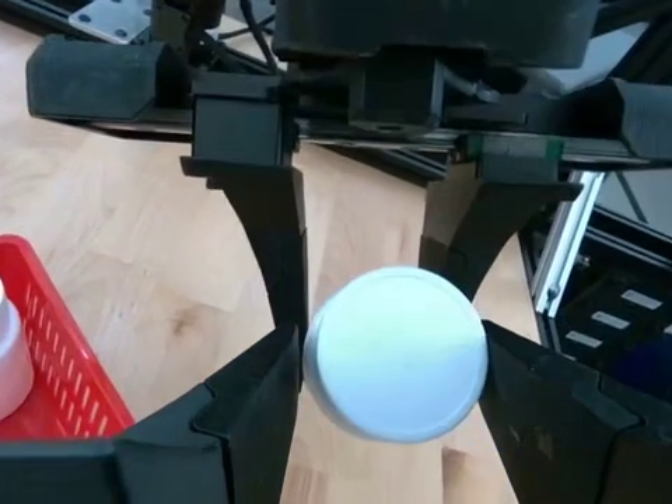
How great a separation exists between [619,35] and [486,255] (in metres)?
0.326

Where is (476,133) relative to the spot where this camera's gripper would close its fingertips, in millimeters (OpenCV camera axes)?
(27, -53, 15)

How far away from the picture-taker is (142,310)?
0.257 metres

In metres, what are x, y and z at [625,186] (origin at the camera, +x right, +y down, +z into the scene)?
(1.805, -0.406, 2.796)

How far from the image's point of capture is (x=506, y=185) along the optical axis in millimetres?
116

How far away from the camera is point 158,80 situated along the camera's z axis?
0.109 meters

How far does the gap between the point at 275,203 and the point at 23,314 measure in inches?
6.32

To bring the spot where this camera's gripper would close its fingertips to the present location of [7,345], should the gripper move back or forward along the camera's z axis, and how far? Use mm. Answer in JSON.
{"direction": "forward", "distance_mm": 63}

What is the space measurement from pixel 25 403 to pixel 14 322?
0.174ft

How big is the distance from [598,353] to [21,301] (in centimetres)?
59.2

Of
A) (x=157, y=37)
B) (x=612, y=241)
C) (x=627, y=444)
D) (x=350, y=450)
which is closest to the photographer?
(x=627, y=444)

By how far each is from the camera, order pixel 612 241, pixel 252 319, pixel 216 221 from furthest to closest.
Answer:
pixel 612 241 → pixel 216 221 → pixel 252 319

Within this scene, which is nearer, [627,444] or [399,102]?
[627,444]

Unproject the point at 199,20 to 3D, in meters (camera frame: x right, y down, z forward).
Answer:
(-0.114, -0.193, 0.379)

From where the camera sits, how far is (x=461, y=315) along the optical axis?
96 millimetres

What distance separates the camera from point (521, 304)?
0.378 metres

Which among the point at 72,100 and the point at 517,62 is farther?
the point at 72,100

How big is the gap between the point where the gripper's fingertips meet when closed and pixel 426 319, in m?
0.016

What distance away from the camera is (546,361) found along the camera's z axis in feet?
0.260

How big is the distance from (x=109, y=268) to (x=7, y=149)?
11.6 centimetres

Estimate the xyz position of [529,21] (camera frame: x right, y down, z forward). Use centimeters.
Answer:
(2.9, -3.5, 6.8)

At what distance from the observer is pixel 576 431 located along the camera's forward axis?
6.5 cm

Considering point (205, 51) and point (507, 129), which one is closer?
point (507, 129)

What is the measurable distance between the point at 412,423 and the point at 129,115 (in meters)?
0.095

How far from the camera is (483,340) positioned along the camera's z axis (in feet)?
0.313

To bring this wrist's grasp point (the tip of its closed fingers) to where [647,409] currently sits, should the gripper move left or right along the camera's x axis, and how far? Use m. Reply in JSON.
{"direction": "right", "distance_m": 0.033}

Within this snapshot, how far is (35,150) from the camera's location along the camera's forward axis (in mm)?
304
